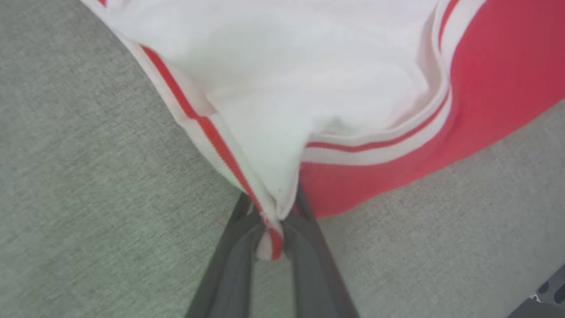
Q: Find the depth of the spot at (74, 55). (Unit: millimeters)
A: ~105 millimeters
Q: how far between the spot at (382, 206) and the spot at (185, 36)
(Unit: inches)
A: ~4.5 inches
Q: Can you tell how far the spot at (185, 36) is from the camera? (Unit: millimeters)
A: ~103 millimeters
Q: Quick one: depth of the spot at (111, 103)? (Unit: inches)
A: ~4.2 inches
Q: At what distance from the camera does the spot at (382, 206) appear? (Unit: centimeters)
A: ~12.6 centimeters
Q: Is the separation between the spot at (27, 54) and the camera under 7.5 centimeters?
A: nope
